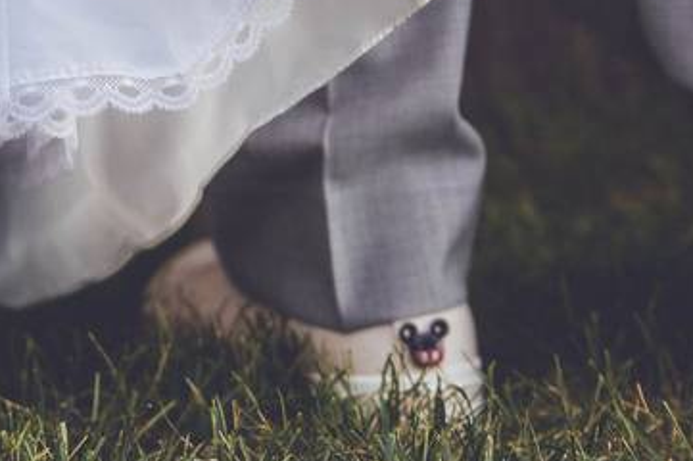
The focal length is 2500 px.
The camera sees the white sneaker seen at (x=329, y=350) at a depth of 1.29 metres.
